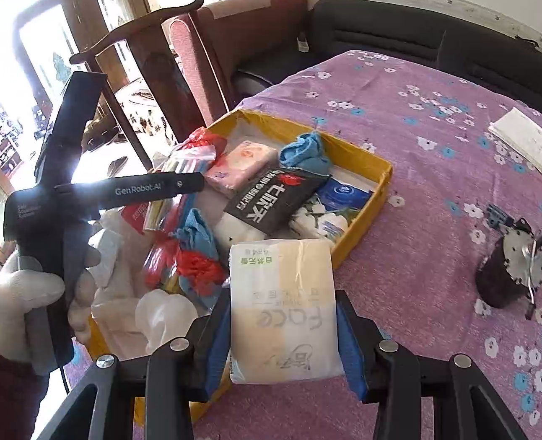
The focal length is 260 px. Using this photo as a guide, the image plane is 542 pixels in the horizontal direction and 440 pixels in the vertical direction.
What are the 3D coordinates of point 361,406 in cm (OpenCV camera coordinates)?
(6.6, 13.9, 14.6)

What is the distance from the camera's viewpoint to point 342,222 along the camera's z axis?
0.21 m

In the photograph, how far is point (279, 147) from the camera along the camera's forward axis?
32.3 cm

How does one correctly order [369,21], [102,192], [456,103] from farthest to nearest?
1. [369,21]
2. [456,103]
3. [102,192]

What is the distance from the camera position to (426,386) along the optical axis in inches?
2.21

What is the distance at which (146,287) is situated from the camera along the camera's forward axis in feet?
0.74

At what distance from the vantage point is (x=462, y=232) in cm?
21.4

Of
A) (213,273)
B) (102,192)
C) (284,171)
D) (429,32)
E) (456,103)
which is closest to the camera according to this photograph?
(102,192)

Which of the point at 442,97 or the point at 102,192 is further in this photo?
the point at 442,97

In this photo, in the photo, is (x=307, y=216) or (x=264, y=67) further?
(x=264, y=67)

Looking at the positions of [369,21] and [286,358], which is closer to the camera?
[286,358]

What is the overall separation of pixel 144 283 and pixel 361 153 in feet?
0.83

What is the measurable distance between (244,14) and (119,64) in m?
2.08

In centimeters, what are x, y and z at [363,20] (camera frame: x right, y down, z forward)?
(51.5, -115.7, 108.2)

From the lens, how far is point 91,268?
0.626ft

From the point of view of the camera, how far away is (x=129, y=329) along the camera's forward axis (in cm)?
19.6

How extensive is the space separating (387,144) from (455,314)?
217 mm

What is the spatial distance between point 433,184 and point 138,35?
2.738 feet

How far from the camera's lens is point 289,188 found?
235 millimetres

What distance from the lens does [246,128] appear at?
34.9cm

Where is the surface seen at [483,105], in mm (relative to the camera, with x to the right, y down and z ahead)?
(434, -243, 355)

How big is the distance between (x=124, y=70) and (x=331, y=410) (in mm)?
3356

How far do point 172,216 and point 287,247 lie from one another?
13.5 cm
